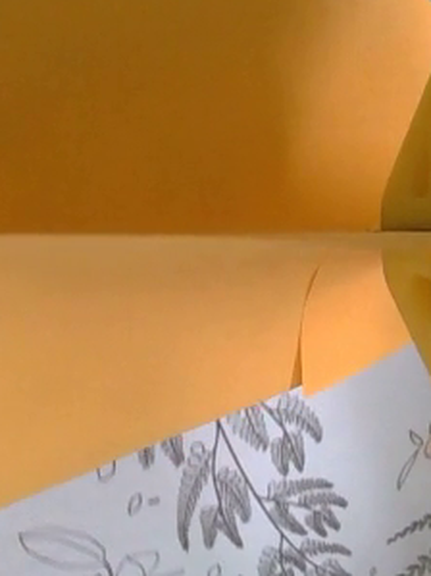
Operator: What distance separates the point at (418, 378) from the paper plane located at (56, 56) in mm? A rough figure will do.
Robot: 104 millimeters
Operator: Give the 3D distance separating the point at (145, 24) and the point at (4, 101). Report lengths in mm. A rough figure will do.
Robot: 21 millimeters
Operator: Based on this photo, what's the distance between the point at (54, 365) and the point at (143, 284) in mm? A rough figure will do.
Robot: 19 millimeters
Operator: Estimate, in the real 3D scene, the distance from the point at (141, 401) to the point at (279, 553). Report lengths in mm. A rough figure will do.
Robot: 65 millimeters
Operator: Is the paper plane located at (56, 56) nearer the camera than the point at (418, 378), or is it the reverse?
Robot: the paper plane located at (56, 56)
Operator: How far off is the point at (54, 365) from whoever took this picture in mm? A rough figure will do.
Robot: 118 millimeters
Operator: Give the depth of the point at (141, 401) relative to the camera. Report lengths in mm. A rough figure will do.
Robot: 130 millimeters
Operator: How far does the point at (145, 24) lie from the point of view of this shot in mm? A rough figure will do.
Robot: 94 millimeters
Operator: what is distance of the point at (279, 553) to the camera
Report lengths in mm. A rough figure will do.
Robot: 174 millimeters
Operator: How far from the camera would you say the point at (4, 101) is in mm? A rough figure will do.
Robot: 92 millimeters
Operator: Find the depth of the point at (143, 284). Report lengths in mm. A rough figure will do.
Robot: 117 millimeters
